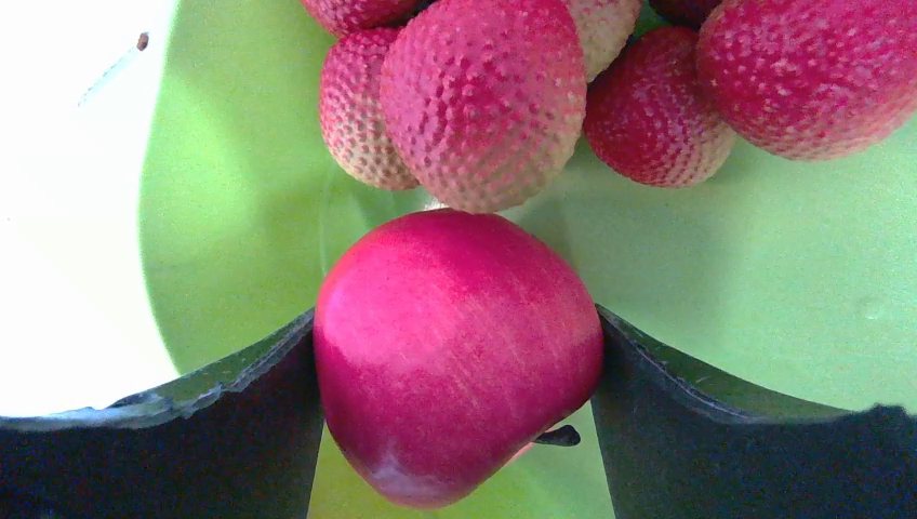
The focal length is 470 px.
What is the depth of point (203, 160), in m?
0.141
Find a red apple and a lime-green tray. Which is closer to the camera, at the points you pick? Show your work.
Red apple: at (459, 346), depth ≈ 9.2 cm
Lime-green tray: at (735, 281), depth ≈ 13.1 cm
Compare the depths: 9.2 < 13.1
Answer: red apple
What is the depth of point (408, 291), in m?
0.096
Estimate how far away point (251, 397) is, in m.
0.082
